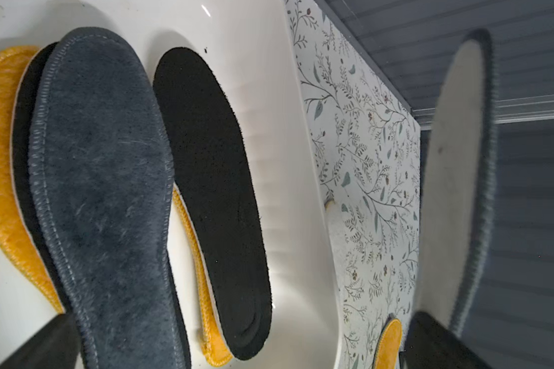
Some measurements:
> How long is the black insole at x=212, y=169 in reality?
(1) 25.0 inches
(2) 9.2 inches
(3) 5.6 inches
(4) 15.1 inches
(2) 9.2 inches
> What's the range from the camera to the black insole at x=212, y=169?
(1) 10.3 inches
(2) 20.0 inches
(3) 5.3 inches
(1) 10.3 inches
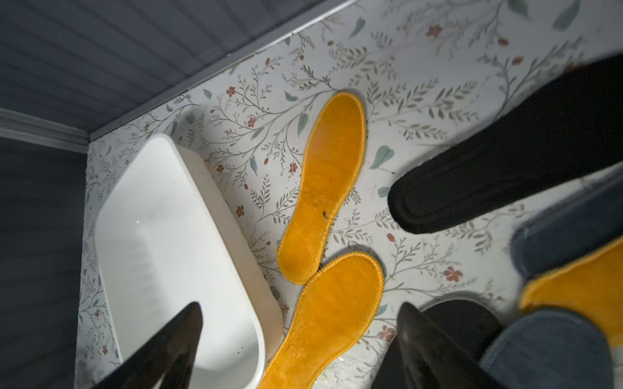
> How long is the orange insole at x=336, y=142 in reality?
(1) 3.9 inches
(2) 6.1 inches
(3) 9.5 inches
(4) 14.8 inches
(3) 9.5 inches
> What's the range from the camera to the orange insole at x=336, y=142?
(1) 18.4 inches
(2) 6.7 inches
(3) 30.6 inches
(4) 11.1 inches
(4) 11.1 inches
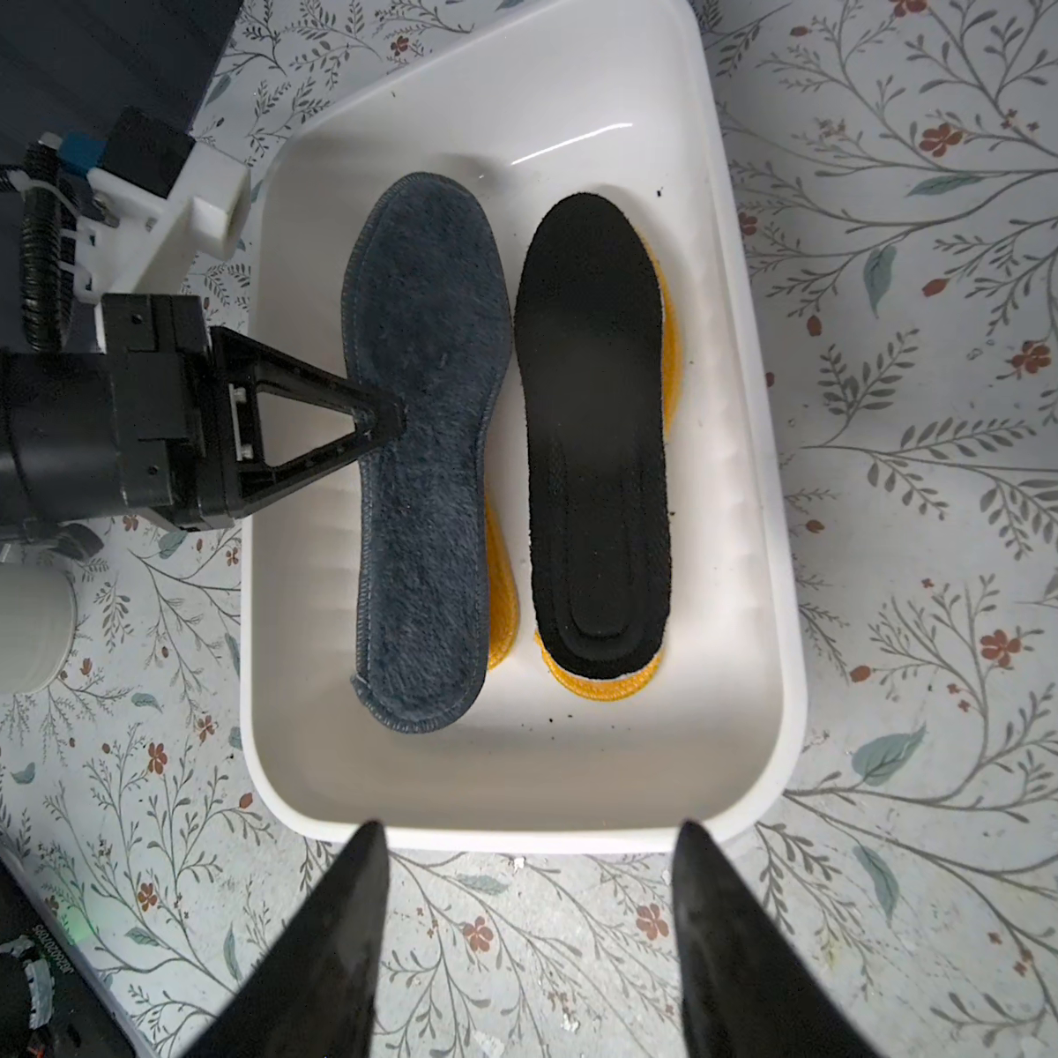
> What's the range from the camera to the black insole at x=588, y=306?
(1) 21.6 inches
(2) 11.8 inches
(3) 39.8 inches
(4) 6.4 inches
(2) 11.8 inches
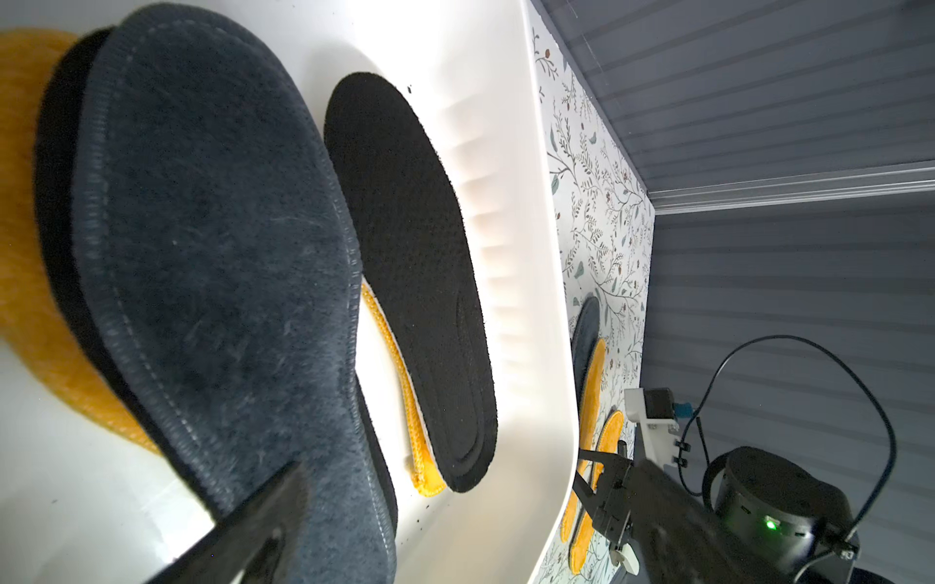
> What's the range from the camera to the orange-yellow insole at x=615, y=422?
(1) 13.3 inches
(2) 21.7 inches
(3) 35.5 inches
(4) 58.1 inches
(2) 21.7 inches
